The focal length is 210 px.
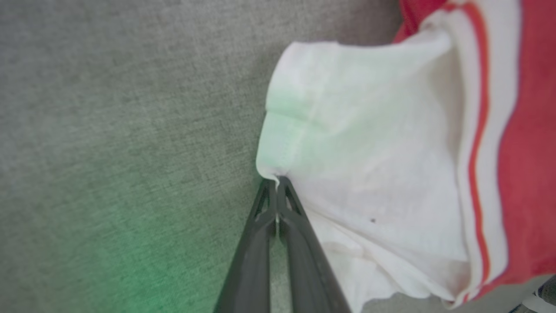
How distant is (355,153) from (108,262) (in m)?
0.11

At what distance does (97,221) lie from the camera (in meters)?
0.08

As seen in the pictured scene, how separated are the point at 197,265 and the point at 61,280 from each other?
5.2 cm

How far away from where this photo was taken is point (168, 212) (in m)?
0.08

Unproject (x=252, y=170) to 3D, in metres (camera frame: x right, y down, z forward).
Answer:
(-0.010, 0.008, 0.089)

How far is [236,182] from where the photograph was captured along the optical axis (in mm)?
88

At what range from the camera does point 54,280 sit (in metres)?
0.08

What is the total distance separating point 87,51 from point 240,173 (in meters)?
0.07

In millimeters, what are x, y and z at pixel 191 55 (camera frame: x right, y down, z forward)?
(-32, -35, 79)

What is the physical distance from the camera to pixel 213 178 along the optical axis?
8.6 cm

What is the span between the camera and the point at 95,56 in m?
0.07

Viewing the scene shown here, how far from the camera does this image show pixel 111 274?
81mm

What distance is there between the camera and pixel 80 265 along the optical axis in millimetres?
78

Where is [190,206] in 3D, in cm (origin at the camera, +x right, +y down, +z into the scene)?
(-3.4, 2.3, 8.5)

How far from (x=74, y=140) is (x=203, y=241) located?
0.06 m

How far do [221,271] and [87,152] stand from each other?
0.07 m

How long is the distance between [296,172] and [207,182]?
37mm

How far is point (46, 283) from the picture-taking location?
0.249 feet
